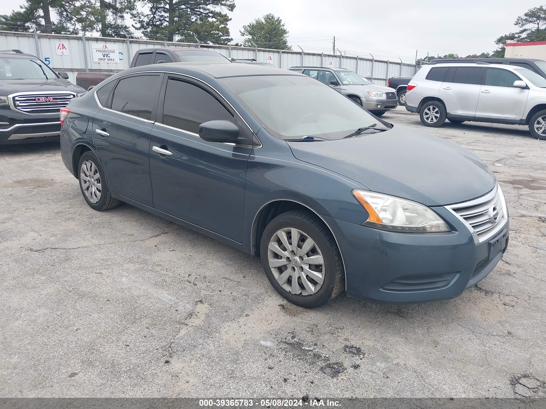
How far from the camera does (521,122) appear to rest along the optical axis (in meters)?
11.5

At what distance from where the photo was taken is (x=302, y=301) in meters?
3.28

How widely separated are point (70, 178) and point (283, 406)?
563cm

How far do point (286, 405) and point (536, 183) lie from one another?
6.09 m

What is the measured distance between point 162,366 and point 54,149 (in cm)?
788

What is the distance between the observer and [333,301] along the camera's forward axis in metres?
3.42

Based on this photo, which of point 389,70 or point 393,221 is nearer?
point 393,221

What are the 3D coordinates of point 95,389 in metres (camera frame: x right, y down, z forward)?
(-0.98, 1.02, 2.49)

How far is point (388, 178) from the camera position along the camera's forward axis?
299 centimetres

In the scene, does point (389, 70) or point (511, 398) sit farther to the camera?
point (389, 70)

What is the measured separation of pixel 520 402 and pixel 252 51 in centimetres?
2451

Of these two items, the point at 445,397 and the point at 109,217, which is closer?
the point at 445,397

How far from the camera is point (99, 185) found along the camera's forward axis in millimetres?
5117

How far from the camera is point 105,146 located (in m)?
4.75

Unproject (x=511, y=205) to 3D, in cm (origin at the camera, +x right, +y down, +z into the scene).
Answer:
(304, 1, 575)

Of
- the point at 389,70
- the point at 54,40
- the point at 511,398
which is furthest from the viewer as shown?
the point at 389,70

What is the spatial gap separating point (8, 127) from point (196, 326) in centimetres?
694

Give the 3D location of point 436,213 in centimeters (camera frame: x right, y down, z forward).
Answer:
(103, 6, 285)

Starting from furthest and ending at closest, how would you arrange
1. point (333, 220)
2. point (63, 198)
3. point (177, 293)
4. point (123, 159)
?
1. point (63, 198)
2. point (123, 159)
3. point (177, 293)
4. point (333, 220)

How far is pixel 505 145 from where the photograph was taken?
10312 mm

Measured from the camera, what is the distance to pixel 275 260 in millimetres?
3367

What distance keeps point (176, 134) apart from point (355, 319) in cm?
220

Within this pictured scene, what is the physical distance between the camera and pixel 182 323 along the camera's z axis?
313 cm
